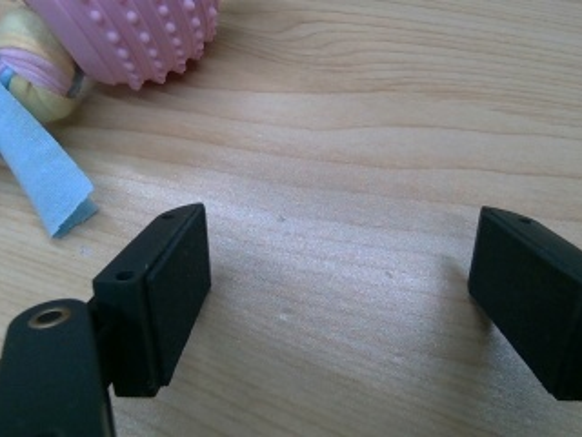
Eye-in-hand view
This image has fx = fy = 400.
Input: I'd like the distance from the camera to the surface at x=195, y=250. Answer in centimeters.
Output: 8.1 centimeters
Input: Which is nearer to us in this shot, the surface at x=90, y=146 or the surface at x=341, y=405?
Output: the surface at x=341, y=405
Input: What distance is there between the surface at x=208, y=110 and the surface at x=50, y=130 in centimeters?
Output: 5.1 centimeters
Input: Depth comparison between the surface at x=375, y=75 and the surface at x=257, y=197: which is farther?
Output: the surface at x=375, y=75
Input: what is distance between the surface at x=257, y=197 and the surface at x=195, y=250
Answer in centimeters.
Output: 3.9 centimeters
Input: How far from the camera would you say the surface at x=50, y=130 is in centimeters?
Output: 13.2 centimeters
Input: Can you measure the surface at x=375, y=75 to the surface at x=90, y=146 in centimeters?
Output: 9.9 centimeters
Input: Less than 20 centimeters between the lens and the surface at x=208, y=110? Reply YES or NO.
Output: YES
